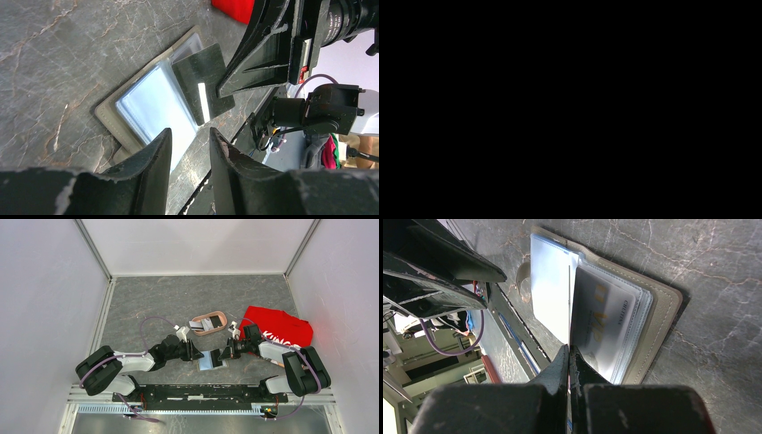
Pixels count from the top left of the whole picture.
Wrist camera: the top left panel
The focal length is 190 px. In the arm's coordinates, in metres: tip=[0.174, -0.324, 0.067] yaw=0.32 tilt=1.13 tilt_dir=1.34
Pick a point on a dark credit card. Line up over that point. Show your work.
Dark credit card: at (203, 83)
Spot straight below the gripper: (152, 128)
Offset right in the picture ~ 0.053 m
Offset up in the picture ~ 0.046 m
Picture right, in the arm's axes = (cos(yaw), sin(yaw)) = (cos(0.32), sin(0.32)) = (0.949, 0.315)
Picture up, in the arm's axes = (-sin(yaw), cos(yaw)) = (-0.315, 0.949)
Move = offset right * picture right + offset up * picture up = 0.053 * (0.949, 0.315) + 0.046 * (-0.315, 0.949) = (0.036, 0.060) m
New position = tip + move = (0.174, -0.324) + (0.036, 0.060) = (0.210, -0.264) m
Length of the move = sqrt(0.036**2 + 0.060**2) = 0.070 m
Already lined up (within 0.02 m)? 0.070 >= 0.02, so no
